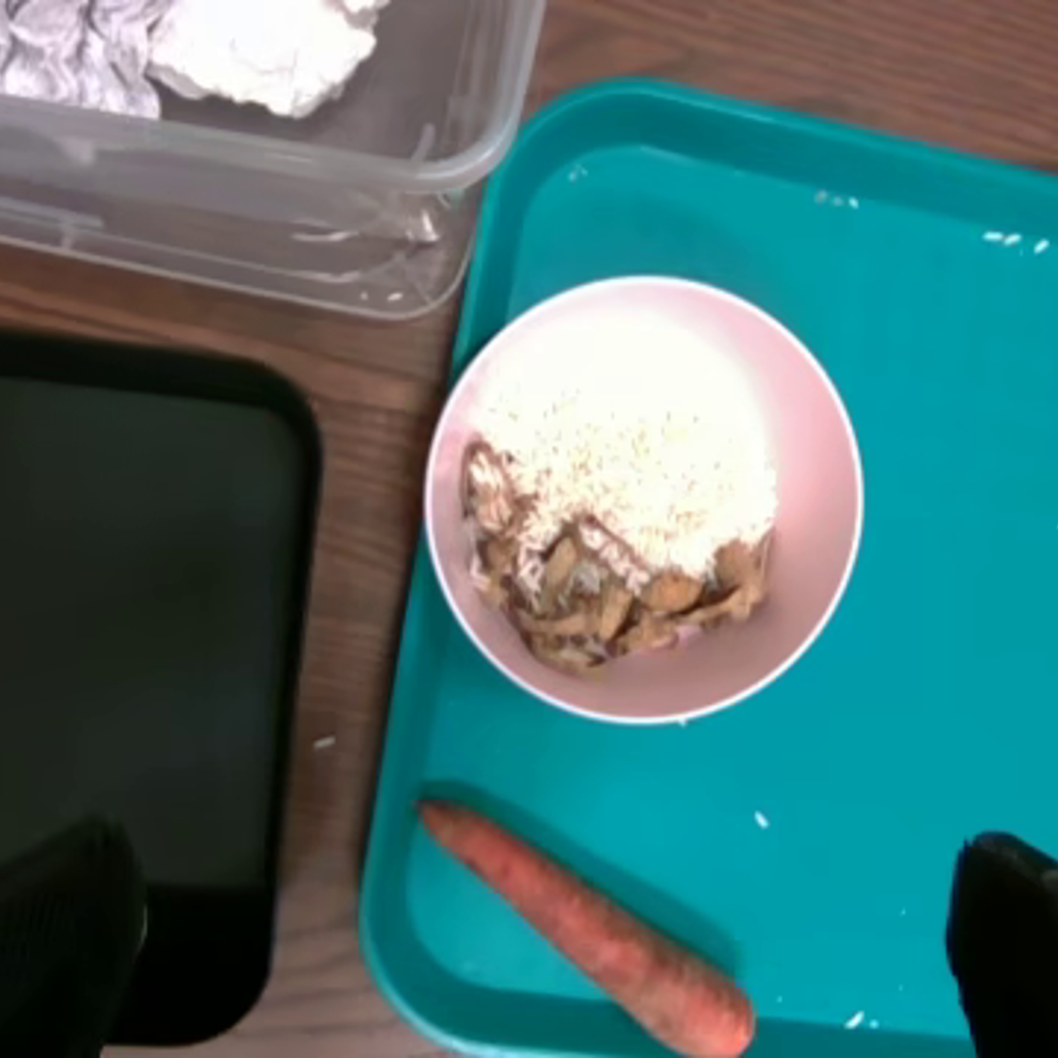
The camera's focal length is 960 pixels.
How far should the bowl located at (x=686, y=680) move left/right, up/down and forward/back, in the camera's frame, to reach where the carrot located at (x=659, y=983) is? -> 0.2 in to the left / 3.7 in down / 0.5 in forward
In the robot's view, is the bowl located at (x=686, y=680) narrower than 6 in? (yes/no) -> yes
